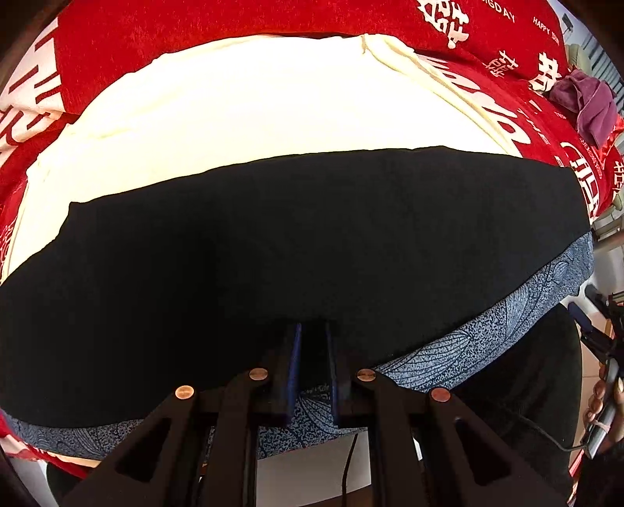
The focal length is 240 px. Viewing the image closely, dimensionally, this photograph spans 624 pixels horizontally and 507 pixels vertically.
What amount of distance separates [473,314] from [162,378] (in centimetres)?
19.5

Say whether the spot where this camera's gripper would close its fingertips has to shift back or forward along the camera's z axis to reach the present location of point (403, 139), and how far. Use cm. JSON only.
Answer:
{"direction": "forward", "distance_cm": 4.9}

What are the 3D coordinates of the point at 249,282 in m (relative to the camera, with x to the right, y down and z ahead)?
(-0.035, 0.009, 0.129)

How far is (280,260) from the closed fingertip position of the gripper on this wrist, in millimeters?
43

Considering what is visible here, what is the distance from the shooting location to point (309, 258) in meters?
0.133

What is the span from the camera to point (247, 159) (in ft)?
0.585

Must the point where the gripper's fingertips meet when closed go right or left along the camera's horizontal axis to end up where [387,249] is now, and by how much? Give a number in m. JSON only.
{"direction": "right", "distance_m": 0.043}

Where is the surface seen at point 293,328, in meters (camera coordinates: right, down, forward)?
(-0.010, 0.029, 0.112)

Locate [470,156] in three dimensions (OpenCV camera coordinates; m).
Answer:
(0.129, -0.091, 0.154)

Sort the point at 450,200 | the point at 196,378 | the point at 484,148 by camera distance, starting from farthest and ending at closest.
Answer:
1. the point at 484,148
2. the point at 450,200
3. the point at 196,378

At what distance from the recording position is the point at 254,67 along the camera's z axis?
0.737 ft

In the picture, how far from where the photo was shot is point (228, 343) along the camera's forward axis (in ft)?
0.393

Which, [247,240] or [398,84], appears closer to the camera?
[247,240]

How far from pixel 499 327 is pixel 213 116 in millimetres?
309

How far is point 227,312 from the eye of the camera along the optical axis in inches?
4.89

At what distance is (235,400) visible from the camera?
0.064 m

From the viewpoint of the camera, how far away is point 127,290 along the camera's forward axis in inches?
4.83

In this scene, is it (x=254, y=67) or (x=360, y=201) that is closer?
(x=360, y=201)

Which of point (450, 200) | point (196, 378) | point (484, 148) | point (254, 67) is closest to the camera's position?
point (196, 378)

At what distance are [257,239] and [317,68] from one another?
9.93 inches

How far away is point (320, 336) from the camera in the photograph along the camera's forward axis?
0.400 feet

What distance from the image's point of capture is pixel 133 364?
113 mm

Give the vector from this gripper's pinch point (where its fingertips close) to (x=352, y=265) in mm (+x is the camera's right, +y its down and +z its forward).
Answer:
(22, -35, 3)

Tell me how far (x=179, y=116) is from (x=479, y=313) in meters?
0.331

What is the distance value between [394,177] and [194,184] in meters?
0.134

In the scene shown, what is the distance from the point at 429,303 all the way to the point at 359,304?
41mm

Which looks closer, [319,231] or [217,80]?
[319,231]
